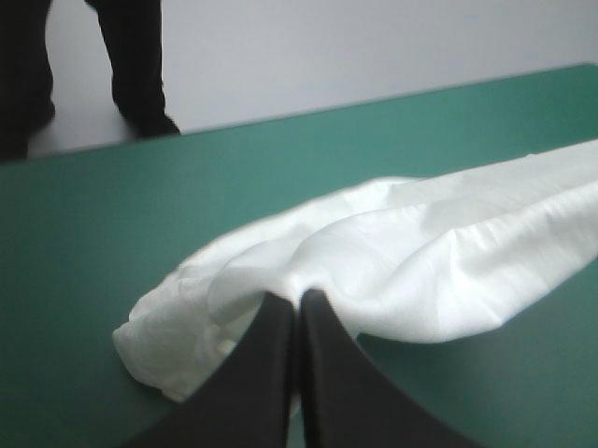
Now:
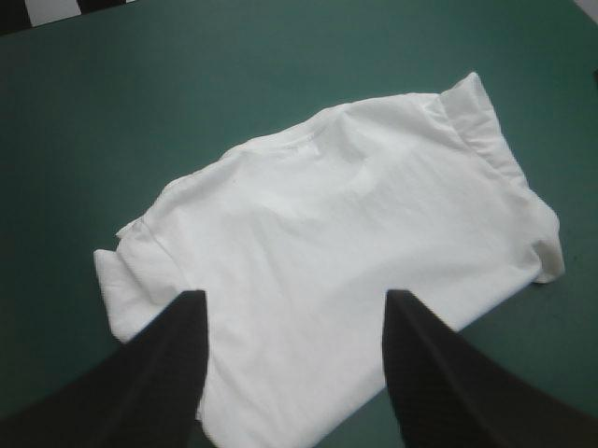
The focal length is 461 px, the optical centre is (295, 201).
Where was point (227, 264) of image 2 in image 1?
out of view
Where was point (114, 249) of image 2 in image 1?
out of view
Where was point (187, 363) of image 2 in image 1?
on the gripper
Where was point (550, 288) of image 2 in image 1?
out of view
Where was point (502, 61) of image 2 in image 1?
out of view
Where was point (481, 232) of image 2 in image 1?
out of view
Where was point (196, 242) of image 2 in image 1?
out of view
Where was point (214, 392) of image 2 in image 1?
out of view
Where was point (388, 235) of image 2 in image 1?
out of view
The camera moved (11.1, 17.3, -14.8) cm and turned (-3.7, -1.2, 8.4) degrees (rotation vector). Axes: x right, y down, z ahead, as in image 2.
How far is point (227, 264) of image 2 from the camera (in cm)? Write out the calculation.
Same point in image 1: out of view, so can't triangulate
Estimated depth ≈ 46.0 cm
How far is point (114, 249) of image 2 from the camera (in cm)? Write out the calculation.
Same point in image 1: out of view, so can't triangulate
Estimated depth ≈ 46.4 cm
